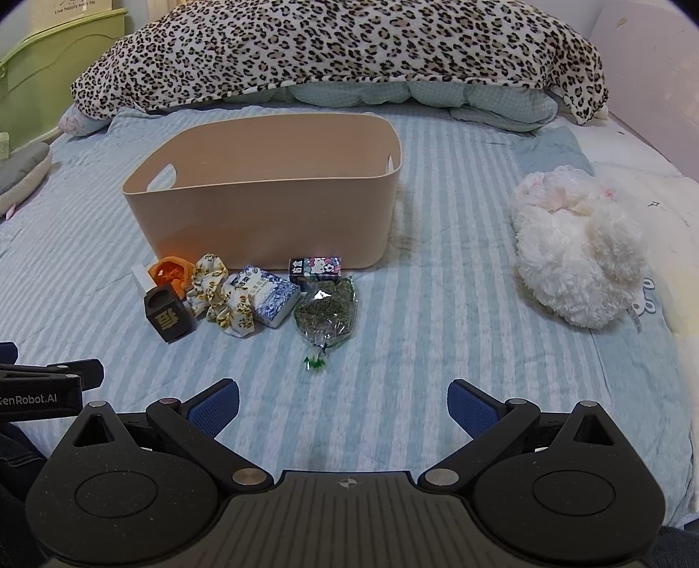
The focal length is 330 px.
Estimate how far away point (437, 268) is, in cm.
35.7
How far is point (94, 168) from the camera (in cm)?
53.7
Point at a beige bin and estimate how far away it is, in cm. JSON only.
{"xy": [271, 209], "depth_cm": 27.9}
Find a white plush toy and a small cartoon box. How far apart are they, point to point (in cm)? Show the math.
White plush toy: pixel (576, 258), depth ≈ 26.9 cm
Small cartoon box: pixel (315, 269), depth ≈ 31.8 cm
Gap across the image ≈ 26.3 cm
Depth gap = 31.8 - 26.9 = 4.9 cm
Distance = sqrt(gap across the image^2 + depth gap^2) = sqrt(26.3^2 + 4.9^2) = 26.8 cm
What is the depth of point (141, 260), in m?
0.36
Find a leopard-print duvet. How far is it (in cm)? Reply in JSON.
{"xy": [341, 52], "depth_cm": 57.5}
